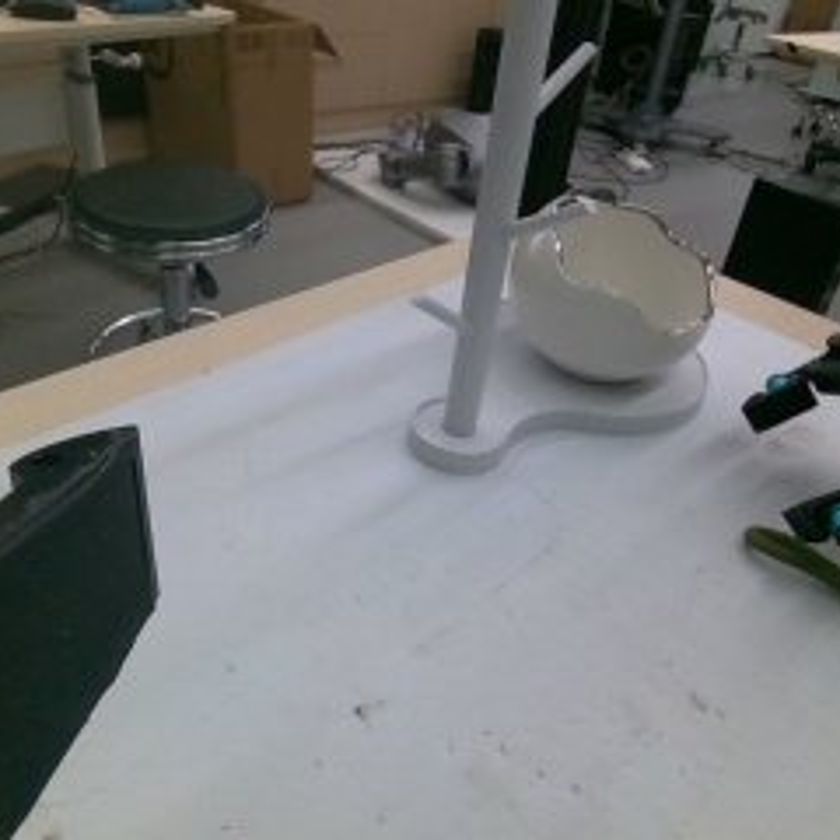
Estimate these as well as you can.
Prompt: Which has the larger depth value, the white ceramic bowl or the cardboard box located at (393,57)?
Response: the cardboard box

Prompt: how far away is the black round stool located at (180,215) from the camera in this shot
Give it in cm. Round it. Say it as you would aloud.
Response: one hundred sixteen centimetres

